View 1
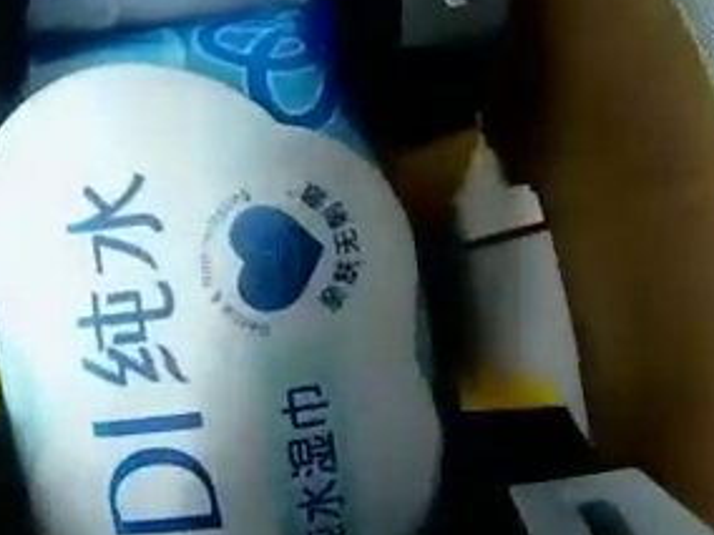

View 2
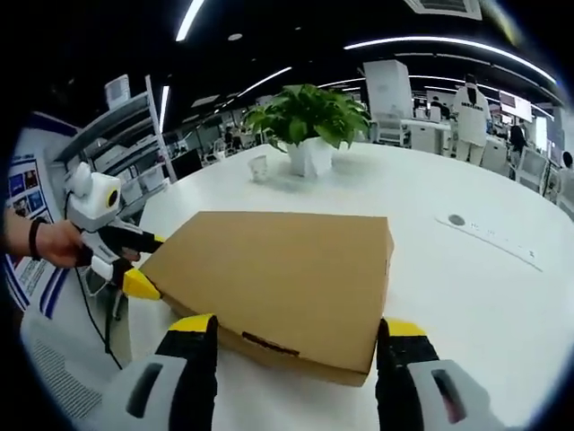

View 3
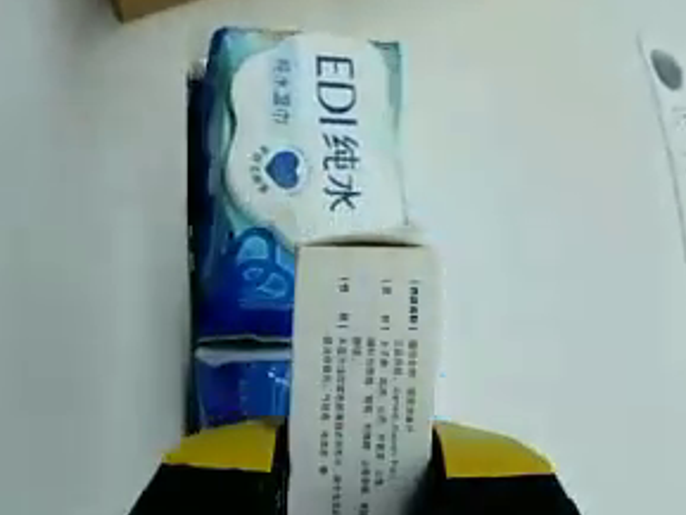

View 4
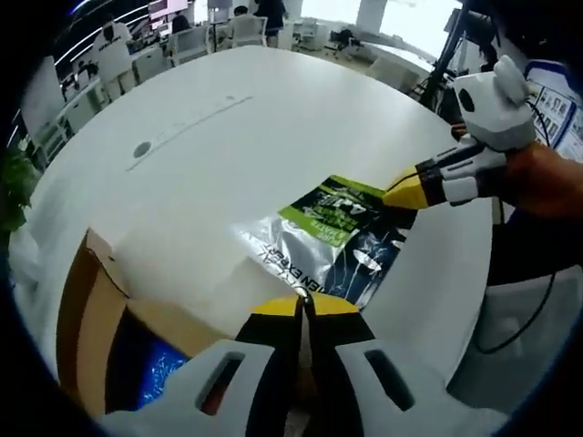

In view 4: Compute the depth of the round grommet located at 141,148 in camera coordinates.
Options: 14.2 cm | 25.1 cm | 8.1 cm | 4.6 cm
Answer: 25.1 cm
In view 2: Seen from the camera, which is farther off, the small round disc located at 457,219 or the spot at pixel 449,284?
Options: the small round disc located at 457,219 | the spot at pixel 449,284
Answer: the small round disc located at 457,219
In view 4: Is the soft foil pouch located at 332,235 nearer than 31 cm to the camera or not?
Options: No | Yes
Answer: Yes
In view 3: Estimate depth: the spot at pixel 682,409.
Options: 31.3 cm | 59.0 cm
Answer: 31.3 cm
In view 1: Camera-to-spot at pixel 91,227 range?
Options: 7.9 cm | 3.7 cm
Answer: 7.9 cm
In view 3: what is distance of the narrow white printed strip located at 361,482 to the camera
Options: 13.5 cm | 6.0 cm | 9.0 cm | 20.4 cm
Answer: 9.0 cm
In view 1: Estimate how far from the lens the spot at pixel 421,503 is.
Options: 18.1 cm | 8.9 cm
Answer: 8.9 cm
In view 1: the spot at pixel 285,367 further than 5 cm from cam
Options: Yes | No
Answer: Yes
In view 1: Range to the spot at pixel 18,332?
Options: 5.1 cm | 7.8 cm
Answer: 7.8 cm
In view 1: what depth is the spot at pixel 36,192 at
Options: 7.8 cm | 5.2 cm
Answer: 7.8 cm
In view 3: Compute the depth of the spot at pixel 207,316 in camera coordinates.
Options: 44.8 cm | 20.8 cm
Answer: 20.8 cm
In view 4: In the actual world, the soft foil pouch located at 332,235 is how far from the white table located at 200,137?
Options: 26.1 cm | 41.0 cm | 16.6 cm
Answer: 26.1 cm
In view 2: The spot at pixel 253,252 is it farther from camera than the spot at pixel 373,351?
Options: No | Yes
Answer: Yes
